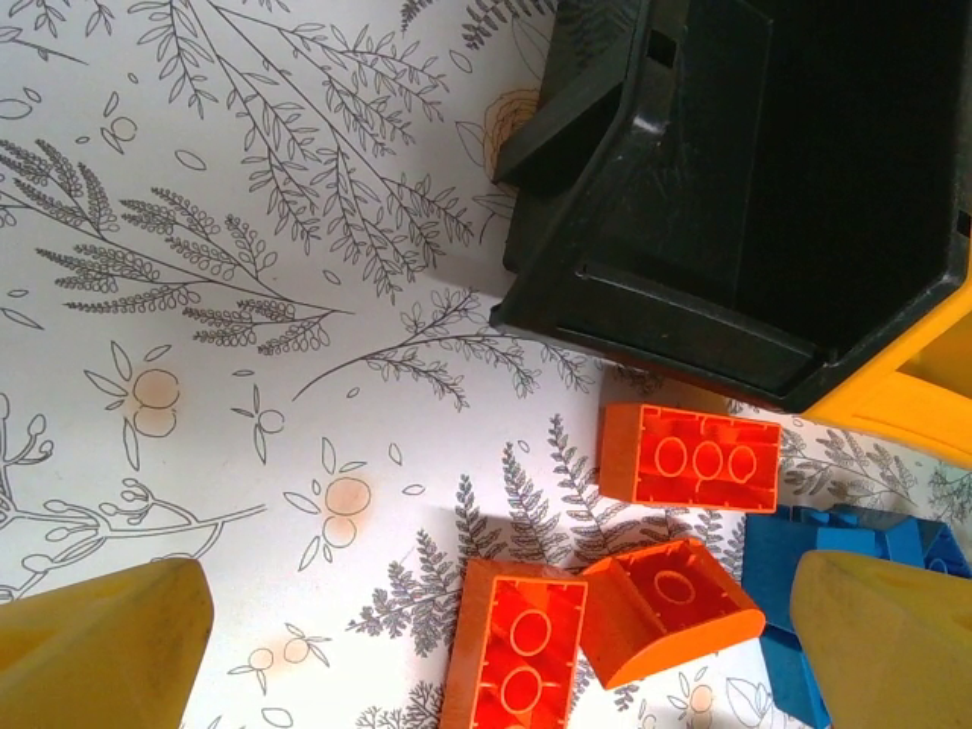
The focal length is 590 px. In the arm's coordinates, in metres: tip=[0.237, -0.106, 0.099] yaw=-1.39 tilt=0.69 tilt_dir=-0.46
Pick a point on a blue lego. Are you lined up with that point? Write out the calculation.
Blue lego: pixel (784, 535)
Spot straight below the gripper: (368, 508)
Offset right in the picture ≈ 0.151 m
Offset up in the picture ≈ -0.019 m
Picture right, in the arm's axes = (cos(yaw), sin(yaw)) = (cos(-1.39), sin(-1.39)) = (0.180, -0.984)
Picture up, in the arm's axes = (-sin(yaw), cos(yaw)) = (0.984, 0.180)
Move = offset right × picture right + offset up × picture up = 0.151 × (0.180, -0.984) + (-0.019) × (0.984, 0.180) = (0.008, -0.152) m
Target = tip + move = (0.237, -0.106) + (0.008, -0.152) = (0.245, -0.258) m
Length of the move = √(0.008² + (-0.152)²) = 0.152 m
Lined up (within 0.02 m)? 0.152 ≥ 0.02, so no
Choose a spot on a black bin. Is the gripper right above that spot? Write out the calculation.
Black bin: pixel (740, 173)
Spot straight below the gripper: (368, 508)
Offset right in the picture ≈ 0.147 m
Offset up in the picture ≈ 0.122 m
Picture right, in the arm's axes = (cos(yaw), sin(yaw)) = (cos(-1.39), sin(-1.39)) = (0.180, -0.984)
Picture up, in the arm's axes = (-sin(yaw), cos(yaw)) = (0.984, 0.180)
Move = offset right × picture right + offset up × picture up = 0.147 × (0.180, -0.984) + 0.122 × (0.984, 0.180) = (0.147, -0.123) m
Target = tip + move = (0.237, -0.106) + (0.147, -0.123) = (0.384, -0.229) m
Length of the move = √(0.147² + (-0.123)²) = 0.192 m
Lined up (within 0.02 m)? 0.192 ≥ 0.02, so no
